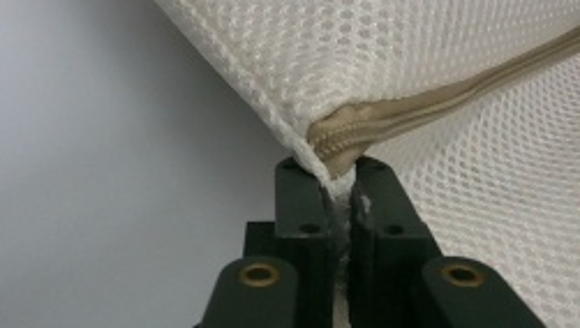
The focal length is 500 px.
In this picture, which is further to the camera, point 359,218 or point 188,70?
point 188,70

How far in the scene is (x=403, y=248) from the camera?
7.8cm

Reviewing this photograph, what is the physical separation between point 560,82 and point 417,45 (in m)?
0.09

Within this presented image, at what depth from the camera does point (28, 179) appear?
0.17 meters

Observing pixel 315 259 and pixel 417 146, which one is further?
pixel 417 146

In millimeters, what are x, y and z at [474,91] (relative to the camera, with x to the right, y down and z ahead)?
(63, -25, 170)

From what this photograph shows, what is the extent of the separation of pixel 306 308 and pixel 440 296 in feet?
0.07

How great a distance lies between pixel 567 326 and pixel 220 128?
152 millimetres

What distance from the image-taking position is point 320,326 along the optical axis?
7.9 centimetres

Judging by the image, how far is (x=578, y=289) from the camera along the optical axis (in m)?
0.11

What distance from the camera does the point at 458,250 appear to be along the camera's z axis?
0.12 meters

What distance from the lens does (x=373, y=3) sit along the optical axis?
0.13 metres

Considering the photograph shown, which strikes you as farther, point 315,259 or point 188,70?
point 188,70

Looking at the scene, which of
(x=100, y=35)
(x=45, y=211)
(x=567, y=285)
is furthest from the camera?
(x=100, y=35)

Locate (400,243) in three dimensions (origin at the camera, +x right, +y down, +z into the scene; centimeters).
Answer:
(1.7, 1.2, 7.8)

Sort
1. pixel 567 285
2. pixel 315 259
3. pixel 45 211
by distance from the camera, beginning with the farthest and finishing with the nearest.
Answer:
pixel 45 211
pixel 567 285
pixel 315 259

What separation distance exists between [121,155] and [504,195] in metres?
0.14

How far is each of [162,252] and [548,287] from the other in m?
0.12

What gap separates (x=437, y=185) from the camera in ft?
0.46

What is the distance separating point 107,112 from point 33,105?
2.7cm

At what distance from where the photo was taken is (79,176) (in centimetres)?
17.9

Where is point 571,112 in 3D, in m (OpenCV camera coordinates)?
(0.106, -0.020, 0.188)

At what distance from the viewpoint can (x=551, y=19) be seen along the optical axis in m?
0.19
